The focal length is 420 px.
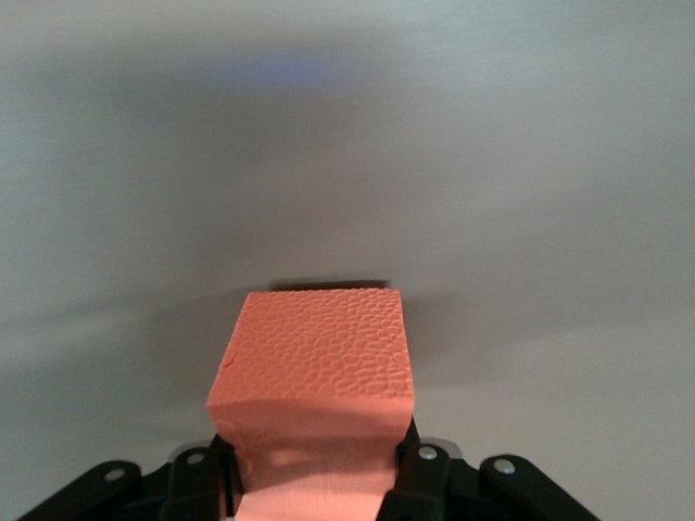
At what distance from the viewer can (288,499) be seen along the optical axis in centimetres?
13.9

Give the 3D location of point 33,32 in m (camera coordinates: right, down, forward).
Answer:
(-0.104, -0.076, 0.137)

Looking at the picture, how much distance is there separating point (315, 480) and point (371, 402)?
0.039 meters

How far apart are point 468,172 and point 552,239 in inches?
1.86

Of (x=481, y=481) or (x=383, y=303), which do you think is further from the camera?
(x=383, y=303)

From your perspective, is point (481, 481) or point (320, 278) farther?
point (320, 278)

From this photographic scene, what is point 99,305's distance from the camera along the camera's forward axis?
0.182 meters

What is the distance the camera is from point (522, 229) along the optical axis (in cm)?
17.0

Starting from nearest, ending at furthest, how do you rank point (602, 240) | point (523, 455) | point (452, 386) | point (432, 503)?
point (432, 503) < point (602, 240) < point (452, 386) < point (523, 455)

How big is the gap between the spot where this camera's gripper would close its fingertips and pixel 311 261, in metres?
0.061

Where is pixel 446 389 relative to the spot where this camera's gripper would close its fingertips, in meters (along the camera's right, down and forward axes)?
(0.058, 0.002, 0.042)

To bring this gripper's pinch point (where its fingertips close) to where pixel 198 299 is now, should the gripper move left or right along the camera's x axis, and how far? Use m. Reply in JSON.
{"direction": "left", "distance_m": 0.055}

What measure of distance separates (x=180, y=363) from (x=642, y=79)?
0.220 meters

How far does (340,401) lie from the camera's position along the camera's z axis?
0.120 m

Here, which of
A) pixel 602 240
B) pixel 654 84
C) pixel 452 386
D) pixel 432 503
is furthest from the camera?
pixel 452 386

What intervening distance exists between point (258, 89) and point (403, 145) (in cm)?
5.5

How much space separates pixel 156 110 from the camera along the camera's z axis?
0.148 metres

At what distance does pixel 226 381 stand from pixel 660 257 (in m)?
0.180

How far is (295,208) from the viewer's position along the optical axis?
16.5cm

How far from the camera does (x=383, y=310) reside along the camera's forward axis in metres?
0.156

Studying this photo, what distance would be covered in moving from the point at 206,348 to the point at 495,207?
0.463ft

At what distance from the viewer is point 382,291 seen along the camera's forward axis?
0.544ft

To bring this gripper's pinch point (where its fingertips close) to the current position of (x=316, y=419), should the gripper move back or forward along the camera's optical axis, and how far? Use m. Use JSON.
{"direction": "back", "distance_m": 0.040}

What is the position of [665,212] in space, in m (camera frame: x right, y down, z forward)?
(0.127, -0.020, 0.168)

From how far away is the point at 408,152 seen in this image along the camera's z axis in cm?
15.6

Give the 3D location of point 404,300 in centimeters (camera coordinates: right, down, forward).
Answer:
(2.4, 1.7, 18.4)

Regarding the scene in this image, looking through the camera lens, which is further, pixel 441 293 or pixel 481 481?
pixel 441 293
